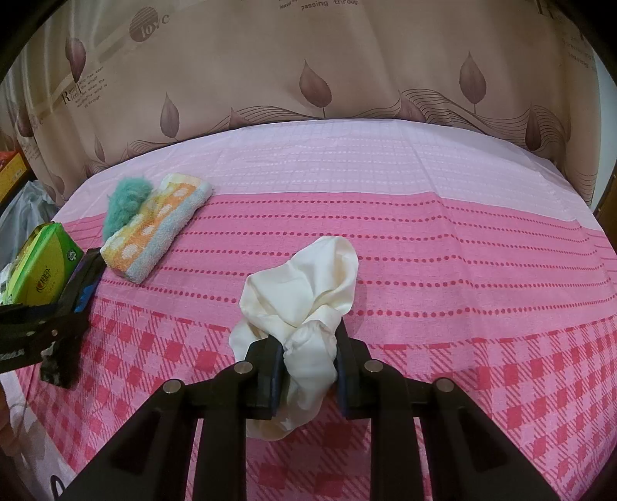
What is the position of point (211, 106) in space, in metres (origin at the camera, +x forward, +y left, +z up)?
(0.324, 0.168, 0.269)

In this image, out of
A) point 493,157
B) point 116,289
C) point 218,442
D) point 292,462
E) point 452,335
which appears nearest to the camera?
point 218,442

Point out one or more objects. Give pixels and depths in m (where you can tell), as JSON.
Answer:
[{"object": "bunched rag", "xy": [305, 301], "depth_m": 0.100}, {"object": "tissue box", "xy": [39, 266]}, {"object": "black pack", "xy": [83, 285]}, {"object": "pink cloth", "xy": [463, 270], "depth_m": 0.136}]

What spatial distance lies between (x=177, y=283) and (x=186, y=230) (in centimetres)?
6.0

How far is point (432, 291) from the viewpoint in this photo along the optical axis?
0.428 feet

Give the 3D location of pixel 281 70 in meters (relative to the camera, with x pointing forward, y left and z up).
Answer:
(0.272, 0.040, 0.287)

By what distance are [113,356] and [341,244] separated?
17.6cm

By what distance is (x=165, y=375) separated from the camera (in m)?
0.113

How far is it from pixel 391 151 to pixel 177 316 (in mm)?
272

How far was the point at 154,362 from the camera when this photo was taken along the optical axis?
0.118m

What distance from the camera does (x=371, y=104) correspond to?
0.969 feet

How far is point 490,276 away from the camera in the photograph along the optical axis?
0.130 metres

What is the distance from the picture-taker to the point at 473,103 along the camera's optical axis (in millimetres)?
259

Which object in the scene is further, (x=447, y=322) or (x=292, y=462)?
(x=447, y=322)

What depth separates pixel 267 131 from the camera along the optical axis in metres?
0.329

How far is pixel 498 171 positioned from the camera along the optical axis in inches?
8.45

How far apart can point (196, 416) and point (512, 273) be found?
0.672 ft

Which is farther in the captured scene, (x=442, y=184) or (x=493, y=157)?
(x=493, y=157)
